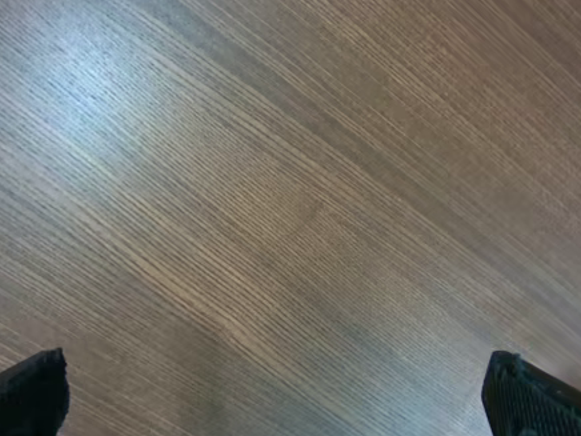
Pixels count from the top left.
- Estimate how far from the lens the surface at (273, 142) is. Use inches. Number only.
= 10.1
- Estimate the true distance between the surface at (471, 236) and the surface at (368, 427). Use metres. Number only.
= 0.140
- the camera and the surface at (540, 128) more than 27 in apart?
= no
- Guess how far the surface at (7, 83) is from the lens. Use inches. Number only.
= 8.8
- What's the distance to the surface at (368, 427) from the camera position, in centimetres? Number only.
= 27.7
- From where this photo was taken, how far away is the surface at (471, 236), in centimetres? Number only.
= 28.6
